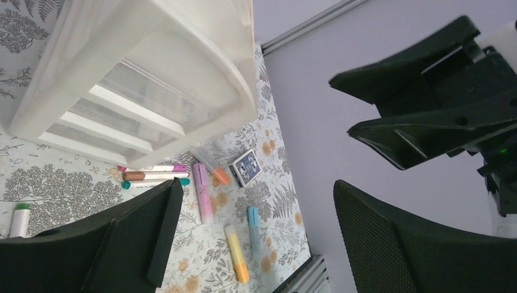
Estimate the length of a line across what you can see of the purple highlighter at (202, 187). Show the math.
True span ≈ 11.7 cm
Endpoints: (198, 163), (208, 223)
Span in pixels = sqrt((208 - 198)^2 + (223 - 163)^2) = 61 px
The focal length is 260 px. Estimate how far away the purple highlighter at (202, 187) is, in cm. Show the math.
Distance from the camera = focal length * true span / span in pixels = 260 * 11.7 / 61 = 49.9 cm
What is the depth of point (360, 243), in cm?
10.8
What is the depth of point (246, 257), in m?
0.574
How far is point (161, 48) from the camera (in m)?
0.203
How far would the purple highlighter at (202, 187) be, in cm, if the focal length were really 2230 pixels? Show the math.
Distance from the camera = focal length * true span / span in pixels = 2230 * 11.7 / 61 = 427.7 cm
